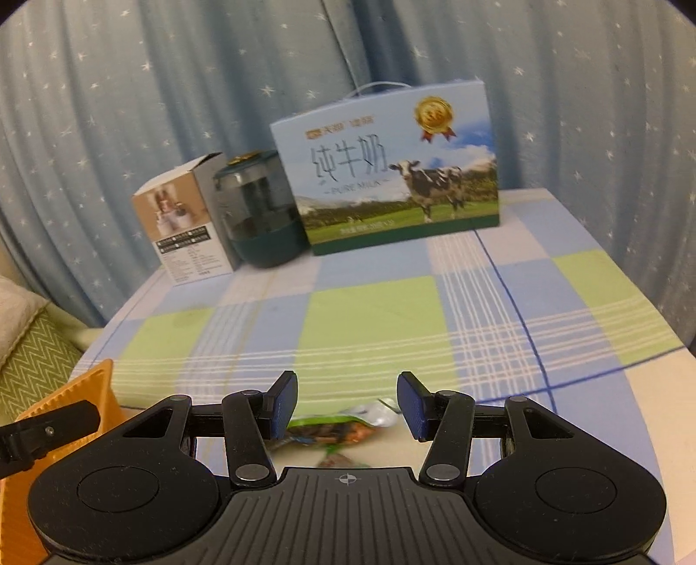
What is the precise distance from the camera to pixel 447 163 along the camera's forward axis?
37.2cm

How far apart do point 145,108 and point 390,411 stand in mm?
763

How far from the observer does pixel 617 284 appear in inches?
10.49

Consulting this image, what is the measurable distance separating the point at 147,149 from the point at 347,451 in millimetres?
756

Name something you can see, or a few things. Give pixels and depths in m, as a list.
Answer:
- green snack packet (339,428): 0.223 m

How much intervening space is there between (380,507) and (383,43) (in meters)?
0.665

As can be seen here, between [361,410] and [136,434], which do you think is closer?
[136,434]

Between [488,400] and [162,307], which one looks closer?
[488,400]

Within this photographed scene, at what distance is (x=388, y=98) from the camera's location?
0.332 m

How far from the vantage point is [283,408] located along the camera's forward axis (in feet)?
0.350

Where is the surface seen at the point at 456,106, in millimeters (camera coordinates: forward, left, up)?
(326, -131, 235)

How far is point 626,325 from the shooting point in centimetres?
22.6

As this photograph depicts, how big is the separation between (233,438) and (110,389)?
291 millimetres

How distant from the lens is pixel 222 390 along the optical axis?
0.307 meters

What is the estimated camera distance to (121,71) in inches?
18.19

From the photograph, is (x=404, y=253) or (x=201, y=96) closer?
(x=404, y=253)

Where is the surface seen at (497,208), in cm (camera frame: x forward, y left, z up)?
(40.1, -20.6, 12.7)

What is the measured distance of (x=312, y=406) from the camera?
10.56 inches
